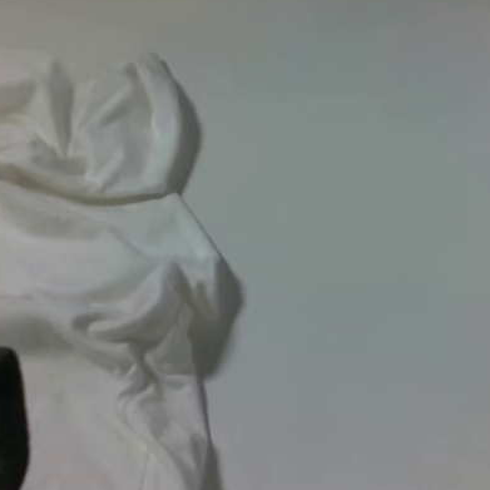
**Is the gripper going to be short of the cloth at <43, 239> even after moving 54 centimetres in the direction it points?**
no

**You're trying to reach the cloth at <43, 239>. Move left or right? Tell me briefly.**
The cloth at <43, 239> lies to the gripper's left.

